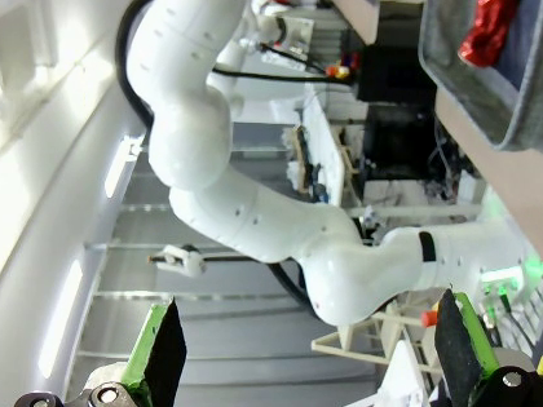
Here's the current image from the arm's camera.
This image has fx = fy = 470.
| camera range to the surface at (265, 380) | 3.21 metres. |
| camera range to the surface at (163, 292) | 3.65 metres. |
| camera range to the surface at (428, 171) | 2.84 metres. |
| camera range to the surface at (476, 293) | 0.79 metres. |
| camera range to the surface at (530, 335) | 0.71 metres. |
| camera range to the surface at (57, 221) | 3.22 metres. |
